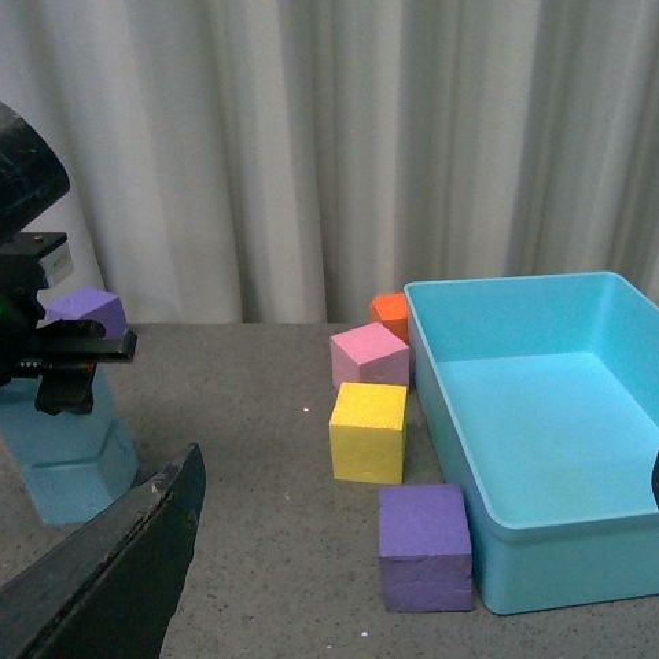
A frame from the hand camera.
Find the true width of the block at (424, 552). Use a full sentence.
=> The block at (424, 552) measures 5.7 centimeters across.
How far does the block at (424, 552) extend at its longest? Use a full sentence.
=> The real-world length of the block at (424, 552) comes to approximately 8.2 centimeters.
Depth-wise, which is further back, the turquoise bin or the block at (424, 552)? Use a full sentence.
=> Ranking the turquoise bin and the block at (424, 552) by depth, the farther comes out as the turquoise bin.
